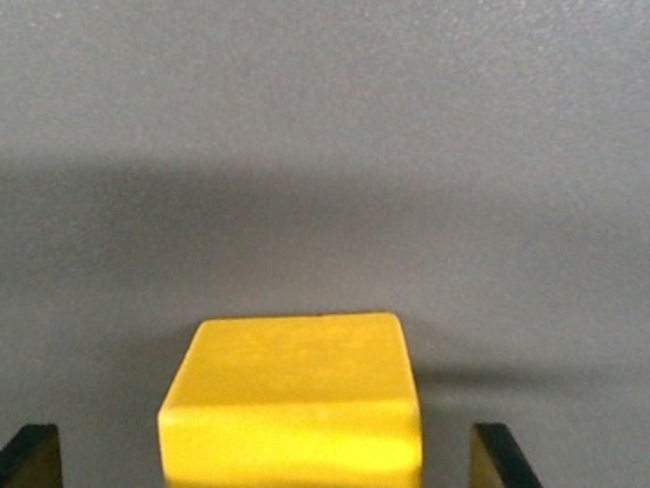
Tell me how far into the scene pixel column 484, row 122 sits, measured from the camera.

6.5 in

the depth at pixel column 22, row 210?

6.7 in

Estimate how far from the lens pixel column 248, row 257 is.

6.8 in

